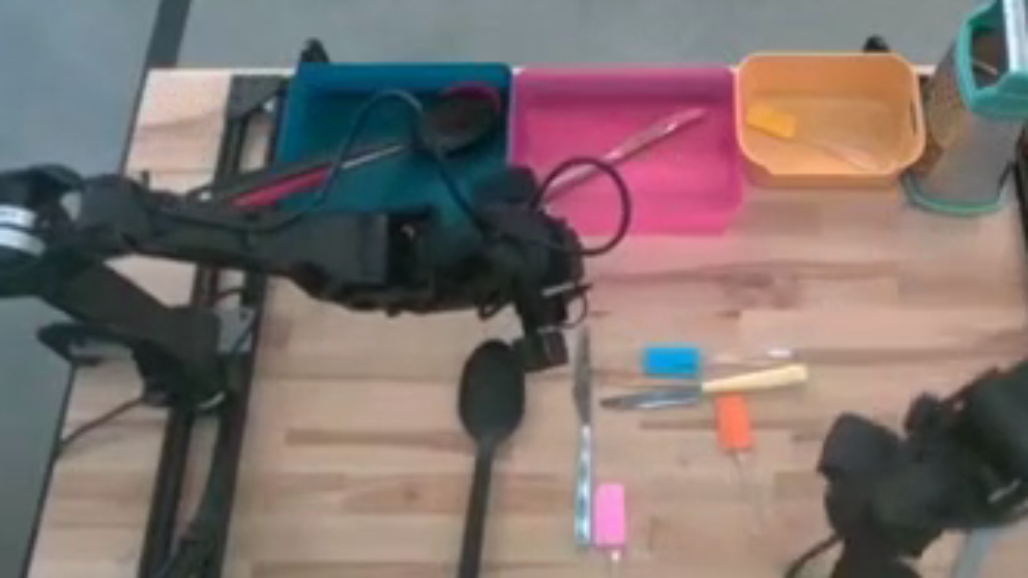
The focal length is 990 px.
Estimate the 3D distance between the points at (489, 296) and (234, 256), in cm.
21.5
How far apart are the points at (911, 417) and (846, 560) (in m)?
0.14
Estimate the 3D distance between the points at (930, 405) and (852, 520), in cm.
18.7
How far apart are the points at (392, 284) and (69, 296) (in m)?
0.25
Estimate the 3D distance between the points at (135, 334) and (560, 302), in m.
0.36
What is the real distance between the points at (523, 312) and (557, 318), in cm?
3.1
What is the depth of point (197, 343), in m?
0.89
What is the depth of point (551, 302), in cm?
89.4
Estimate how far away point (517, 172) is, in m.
0.90
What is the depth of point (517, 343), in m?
0.89
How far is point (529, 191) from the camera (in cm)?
89.7
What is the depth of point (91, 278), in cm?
77.2
